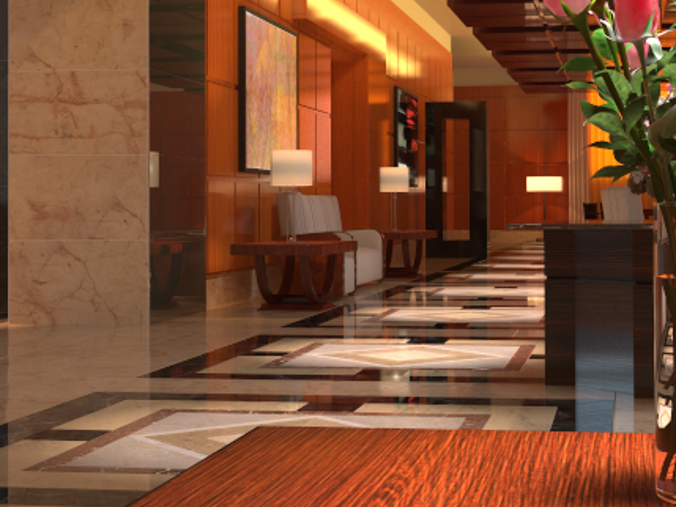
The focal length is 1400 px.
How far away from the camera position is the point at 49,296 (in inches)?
394

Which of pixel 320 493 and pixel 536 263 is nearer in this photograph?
pixel 320 493

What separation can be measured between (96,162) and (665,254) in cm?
882

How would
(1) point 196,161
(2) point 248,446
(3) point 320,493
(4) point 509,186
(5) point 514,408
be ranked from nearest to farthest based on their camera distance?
1. (3) point 320,493
2. (2) point 248,446
3. (5) point 514,408
4. (1) point 196,161
5. (4) point 509,186

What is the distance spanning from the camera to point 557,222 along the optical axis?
6.15 m

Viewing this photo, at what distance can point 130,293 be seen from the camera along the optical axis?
9875 millimetres

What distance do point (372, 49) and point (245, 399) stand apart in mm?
12185

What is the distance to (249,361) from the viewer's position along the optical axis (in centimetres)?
751

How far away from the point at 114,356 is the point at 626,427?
11.6 ft

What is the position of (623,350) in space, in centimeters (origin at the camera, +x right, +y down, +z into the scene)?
(125, 42, 608)

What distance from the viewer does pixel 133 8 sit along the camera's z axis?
32.2 ft

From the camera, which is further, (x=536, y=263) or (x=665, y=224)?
(x=536, y=263)

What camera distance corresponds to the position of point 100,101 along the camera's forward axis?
32.4 feet

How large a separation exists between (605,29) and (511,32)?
730 inches

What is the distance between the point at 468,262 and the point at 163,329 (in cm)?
1140

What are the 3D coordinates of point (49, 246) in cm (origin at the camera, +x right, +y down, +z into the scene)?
(-203, -6, 998)

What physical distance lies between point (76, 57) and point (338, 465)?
8.69 meters

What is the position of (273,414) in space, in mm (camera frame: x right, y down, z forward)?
(-252, 635, 5571)

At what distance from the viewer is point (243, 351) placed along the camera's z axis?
315 inches

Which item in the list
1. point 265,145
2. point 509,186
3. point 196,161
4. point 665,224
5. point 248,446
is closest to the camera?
point 665,224

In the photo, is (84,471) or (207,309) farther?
(207,309)

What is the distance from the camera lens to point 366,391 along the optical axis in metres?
6.25

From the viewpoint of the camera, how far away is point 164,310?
33.3ft
